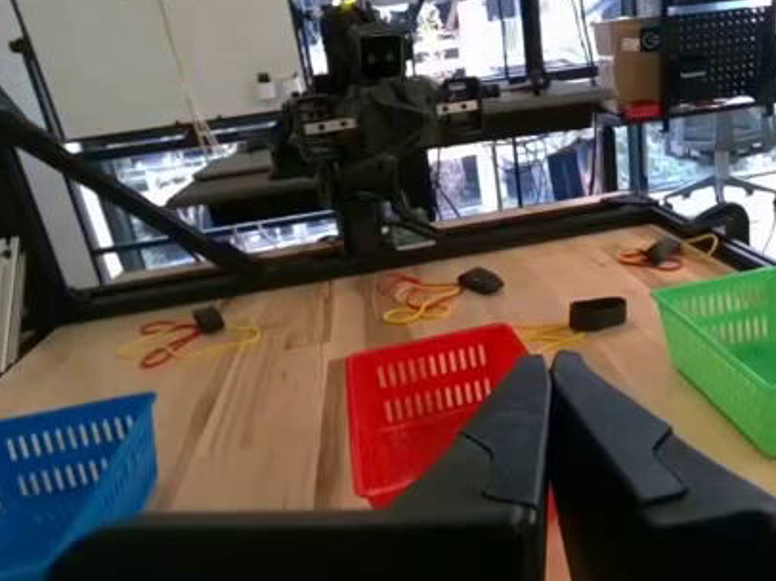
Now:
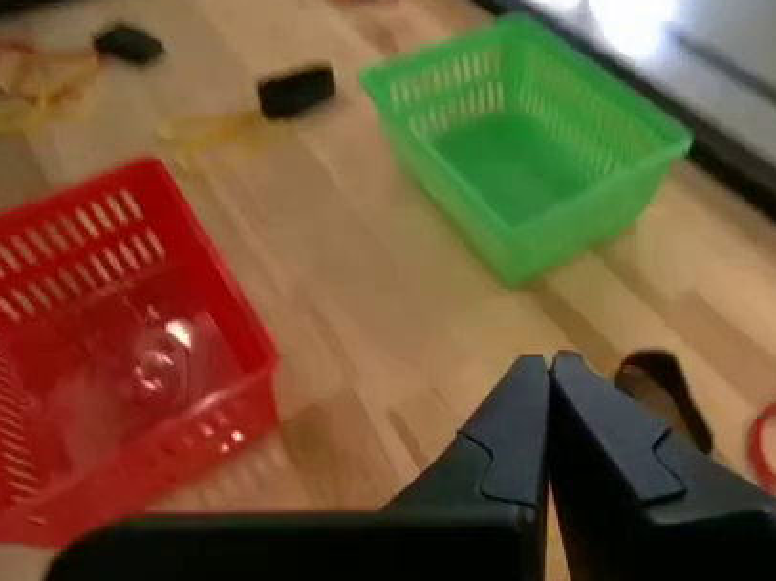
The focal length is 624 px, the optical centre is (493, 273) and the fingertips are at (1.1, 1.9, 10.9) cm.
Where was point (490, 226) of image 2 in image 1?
[748, 388]
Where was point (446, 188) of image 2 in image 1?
[711, 366]
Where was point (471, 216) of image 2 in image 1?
[736, 387]
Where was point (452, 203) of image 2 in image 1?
[719, 382]
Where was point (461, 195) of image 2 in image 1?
[730, 366]
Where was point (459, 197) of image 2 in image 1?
[728, 369]
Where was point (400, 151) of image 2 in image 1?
[674, 357]
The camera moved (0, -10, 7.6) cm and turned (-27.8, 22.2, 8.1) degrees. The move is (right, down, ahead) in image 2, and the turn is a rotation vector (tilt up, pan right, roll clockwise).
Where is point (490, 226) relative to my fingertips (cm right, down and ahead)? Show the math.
Same point in image 1: (748, 388)
Lens distortion: small
Without the rotation = (748, 388) rotated by (27.8, -22.2, -8.1) degrees = (486, 59)
Disparity in y = 59 - 226 = -167 px
Pixels from centre = 59 - 273 = -214 px
Depth = (focal length * move down - pixels from centre * move ahead) / disparity = (624 * (-10) - (-214) * 7.6) / (-167) = (-6240 - (-1626.4)) / (-167) = -4613.6 / (-167) = 27.6 cm
Right of the camera = (x - centre x) * depth / focal length = (490 - 493) * 27.6 / 624 = -0.1 cm
Down from the camera = (y - centre y) * depth / focal length = (226 - 273) * 27.6 / 624 = -2.1 cm
Offset = (right, down, depth) - fingertips = (-0.1, -2.1, 27.6) - (1.1, 1.9, 10.9) = (-1.2, -4.0, 16.7) cm
Would closing now pinch that exact spot? no
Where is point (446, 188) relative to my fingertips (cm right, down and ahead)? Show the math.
Same point in image 1: (711, 366)
Lens distortion: small
Without the rotation = (711, 366) rotated by (27.8, -22.2, -8.1) degrees = (450, 40)
Disparity in y = 40 - 188 = -148 px
Pixels from centre = 40 - 273 = -233 px
Depth = (focal length * move down - pixels from centre * move ahead) / disparity = (624 * (-10) - (-233) * 7.6) / (-148) = (-6240 - (-1770.8)) / (-148) = -4469.2 / (-148) = 30.2 cm
Right of the camera = (x - centre x) * depth / focal length = (446 - 493) * 30.2 / 624 = -2.3 cm
Down from the camera = (y - centre y) * depth / focal length = (188 - 273) * 30.2 / 624 = -4.1 cm
Offset = (right, down, depth) - fingertips = (-2.3, -4.1, 30.2) - (1.1, 1.9, 10.9) = (-3.4, -6.0, 19.3) cm
Would closing now pinch that exact spot? no
